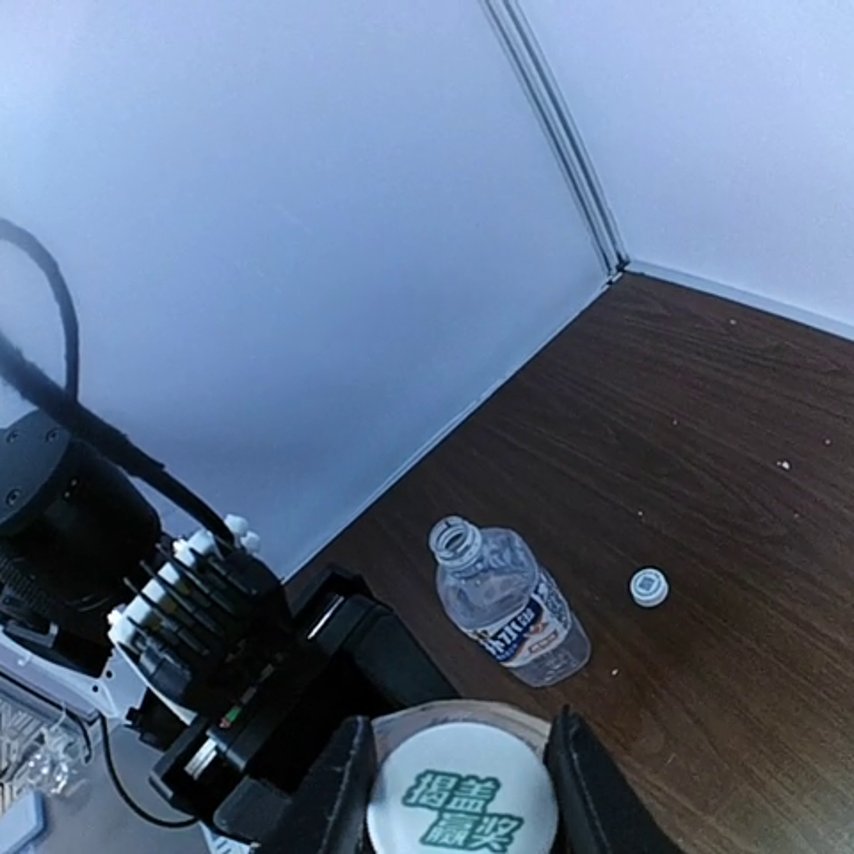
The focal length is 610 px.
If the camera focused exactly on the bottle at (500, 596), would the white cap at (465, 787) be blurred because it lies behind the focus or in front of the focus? in front of the focus
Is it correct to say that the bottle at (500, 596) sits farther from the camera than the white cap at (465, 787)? yes
